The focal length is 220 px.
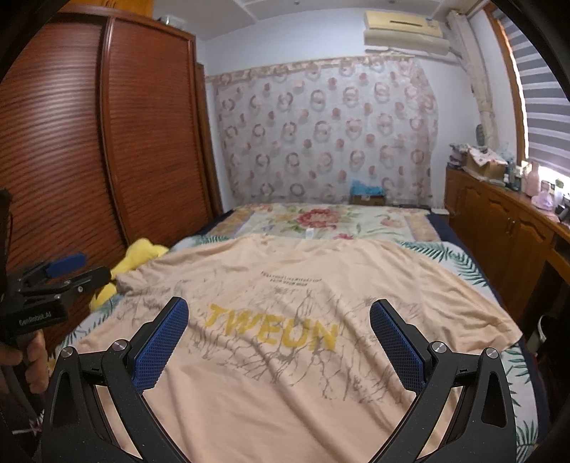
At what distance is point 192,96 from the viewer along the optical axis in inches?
44.25

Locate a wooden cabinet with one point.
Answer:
(499, 221)

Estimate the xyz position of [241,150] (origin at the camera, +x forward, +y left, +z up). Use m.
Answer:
(2.167, 0.393, 0.900)

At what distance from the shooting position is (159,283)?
13.91 inches

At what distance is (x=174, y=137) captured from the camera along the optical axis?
1.062 m

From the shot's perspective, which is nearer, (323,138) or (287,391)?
(287,391)

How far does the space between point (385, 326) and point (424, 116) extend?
2.234 m

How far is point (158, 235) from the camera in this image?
1.007 metres

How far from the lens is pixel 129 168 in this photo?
0.800 meters

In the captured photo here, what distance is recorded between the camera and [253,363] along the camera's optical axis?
205mm

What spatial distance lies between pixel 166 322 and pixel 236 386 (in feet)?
0.489

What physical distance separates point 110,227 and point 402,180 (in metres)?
2.236

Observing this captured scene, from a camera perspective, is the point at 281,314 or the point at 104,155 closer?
the point at 281,314

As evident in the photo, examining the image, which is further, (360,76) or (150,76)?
(360,76)

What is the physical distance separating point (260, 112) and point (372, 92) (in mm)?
1113

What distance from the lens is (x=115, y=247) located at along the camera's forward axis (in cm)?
77.9

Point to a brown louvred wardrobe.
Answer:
[89,160]

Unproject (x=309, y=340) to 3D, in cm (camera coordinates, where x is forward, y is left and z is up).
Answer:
(22.8, -3.5, -11.8)

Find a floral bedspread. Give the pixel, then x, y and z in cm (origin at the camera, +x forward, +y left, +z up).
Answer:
(321, 221), at (127.0, -24.5, 8.9)

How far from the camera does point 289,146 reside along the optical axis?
79.69 inches
